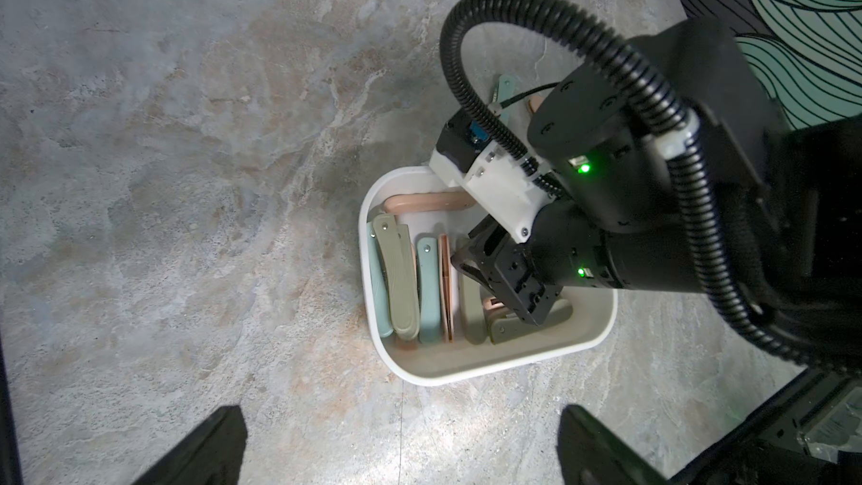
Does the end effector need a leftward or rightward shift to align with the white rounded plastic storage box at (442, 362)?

right

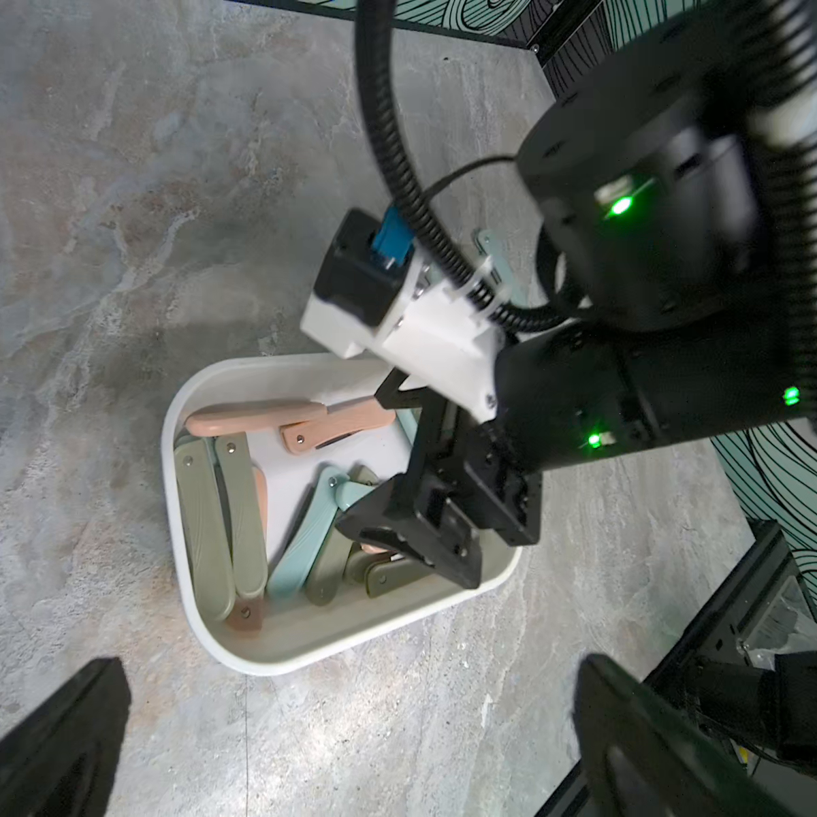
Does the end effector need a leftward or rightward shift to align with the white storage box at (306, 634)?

left

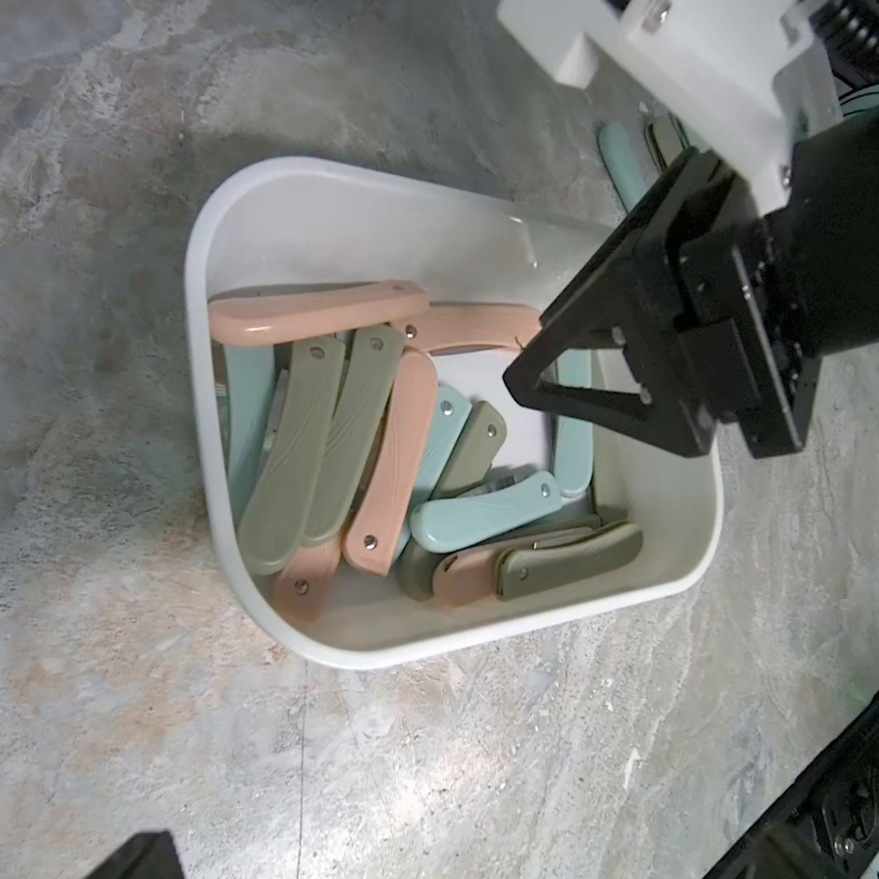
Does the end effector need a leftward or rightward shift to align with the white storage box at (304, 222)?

left

